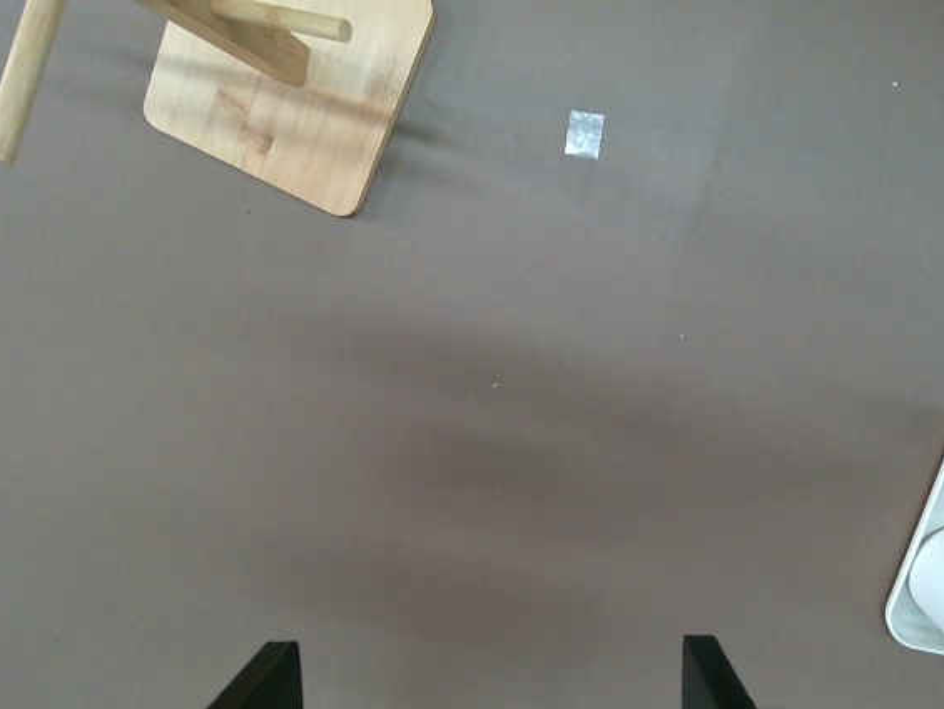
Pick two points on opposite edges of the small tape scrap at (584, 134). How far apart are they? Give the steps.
Real size ~ 3.0 cm
Opposite edges: (581, 158), (587, 113)
Size in the image = sqrt((587 - 581)**2 + (158 - 113)**2) = 45 px
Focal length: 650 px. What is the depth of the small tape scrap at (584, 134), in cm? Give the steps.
Distance from the camera = focal length * real size / size in the image = 650 * 3.0 / 45 = 43.3 cm
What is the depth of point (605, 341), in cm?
48.9
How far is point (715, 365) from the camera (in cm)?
49.2
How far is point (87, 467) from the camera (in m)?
0.52
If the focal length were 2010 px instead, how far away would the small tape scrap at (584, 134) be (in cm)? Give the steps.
Distance from the camera = focal length * real size / size in the image = 2010 * 3.0 / 45 = 134.0 cm
